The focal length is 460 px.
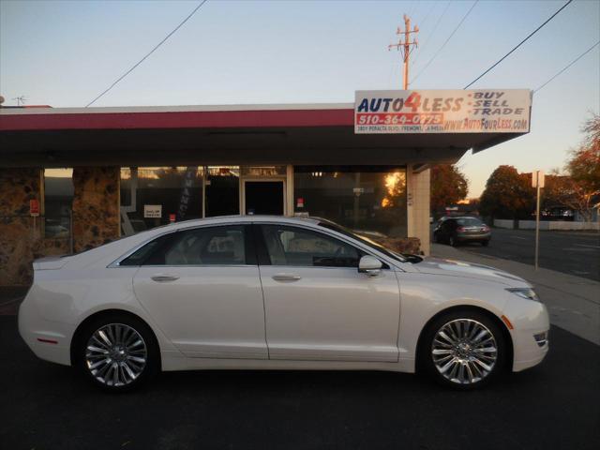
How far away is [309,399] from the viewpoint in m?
3.96

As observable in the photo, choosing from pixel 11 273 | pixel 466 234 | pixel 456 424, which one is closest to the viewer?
pixel 456 424

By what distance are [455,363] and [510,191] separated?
5256 centimetres

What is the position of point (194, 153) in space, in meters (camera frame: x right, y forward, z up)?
(-2.37, 10.29, 1.61)

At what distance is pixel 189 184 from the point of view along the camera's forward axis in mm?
10656

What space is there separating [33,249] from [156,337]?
7.67 metres

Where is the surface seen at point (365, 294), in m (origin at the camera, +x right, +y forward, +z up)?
(0.57, 3.98, -0.61)

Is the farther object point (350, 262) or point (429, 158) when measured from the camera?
point (429, 158)

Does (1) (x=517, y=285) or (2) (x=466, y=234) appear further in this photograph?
(2) (x=466, y=234)

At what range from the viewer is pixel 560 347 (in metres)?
5.45

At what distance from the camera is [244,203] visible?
10734 mm

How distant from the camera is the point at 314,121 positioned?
735 cm

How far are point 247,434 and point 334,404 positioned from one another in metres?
0.83

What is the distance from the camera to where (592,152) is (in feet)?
60.2

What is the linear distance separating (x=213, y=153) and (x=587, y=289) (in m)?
8.31

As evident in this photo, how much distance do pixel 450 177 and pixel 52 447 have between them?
1859 inches

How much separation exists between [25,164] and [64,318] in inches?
312

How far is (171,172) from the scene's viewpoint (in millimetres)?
10633

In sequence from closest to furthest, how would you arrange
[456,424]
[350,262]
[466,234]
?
[456,424]
[350,262]
[466,234]

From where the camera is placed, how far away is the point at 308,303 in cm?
399

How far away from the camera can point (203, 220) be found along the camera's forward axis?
14.7 feet

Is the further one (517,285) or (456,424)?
(517,285)

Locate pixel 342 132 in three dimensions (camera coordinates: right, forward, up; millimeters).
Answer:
(752, 8086, 1628)
